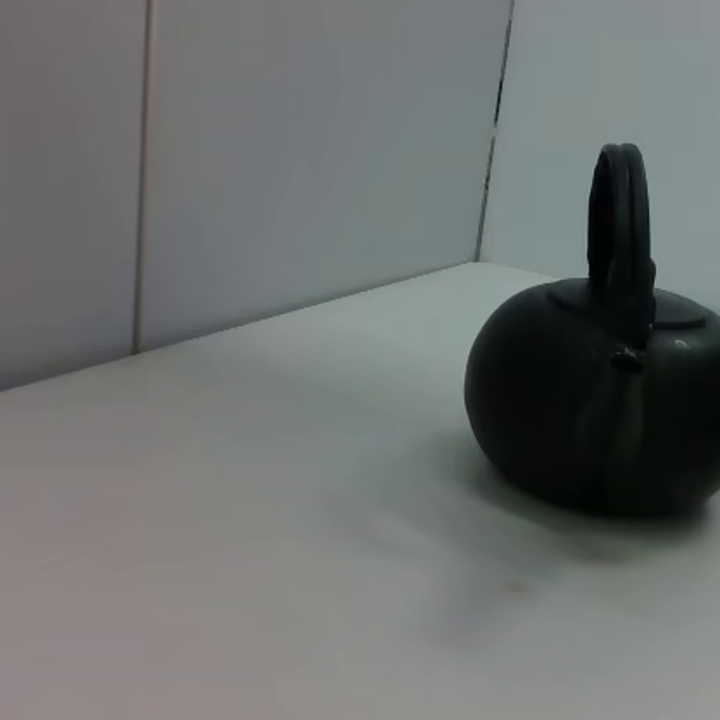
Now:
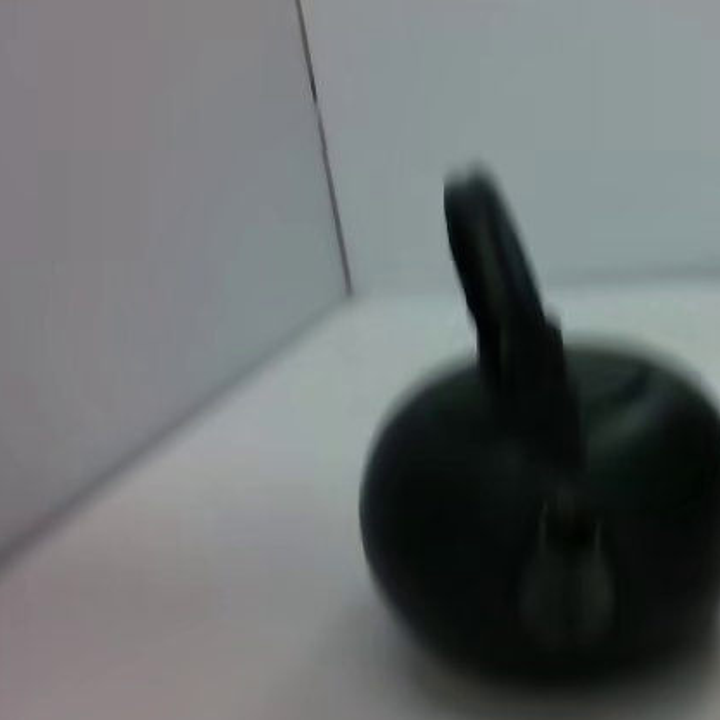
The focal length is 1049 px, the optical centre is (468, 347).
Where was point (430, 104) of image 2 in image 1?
[597, 109]
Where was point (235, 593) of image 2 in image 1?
[350, 407]
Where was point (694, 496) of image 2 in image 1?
[717, 406]
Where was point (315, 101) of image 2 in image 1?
[502, 80]
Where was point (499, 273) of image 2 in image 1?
[628, 204]
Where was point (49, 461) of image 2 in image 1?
[231, 280]
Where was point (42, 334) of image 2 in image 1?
[257, 182]
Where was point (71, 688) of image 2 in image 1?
[223, 423]
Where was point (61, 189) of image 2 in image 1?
[304, 79]
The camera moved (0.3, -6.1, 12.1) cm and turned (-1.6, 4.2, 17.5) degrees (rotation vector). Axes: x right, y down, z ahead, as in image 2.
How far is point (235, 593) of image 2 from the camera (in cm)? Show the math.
Same point in image 1: (350, 407)
Lens distortion: small
Corrected for the turn = (350, 407) rotated by (1.6, -4.2, -17.5) degrees = (292, 423)
Disparity in y = 423 - 593 = -170 px
Pixels from centre = 423 - 347 = 76 px
Depth = (focal length * move down - pixels from centre * move ahead) / disparity = (1049 * (-6.1) - 76 * 12.1) / (-170) = (-6398.9 - 919.6) / (-170) = -7318.5 / (-170) = 43.0 cm
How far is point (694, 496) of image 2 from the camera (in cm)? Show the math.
Same point in image 1: (717, 406)
Lens distortion: small
Corrected for the turn = (717, 406) rotated by (1.6, -4.2, -17.5) degrees = (640, 312)
Disparity in y = 312 - 496 = -184 px
Pixels from centre = 312 - 347 = -35 px
Depth = (focal length * move down - pixels from centre * move ahead) / disparity = (1049 * (-6.1) - (-35) * 12.1) / (-184) = (-6398.9 - (-423.5)) / (-184) = -5975.4 / (-184) = 32.5 cm
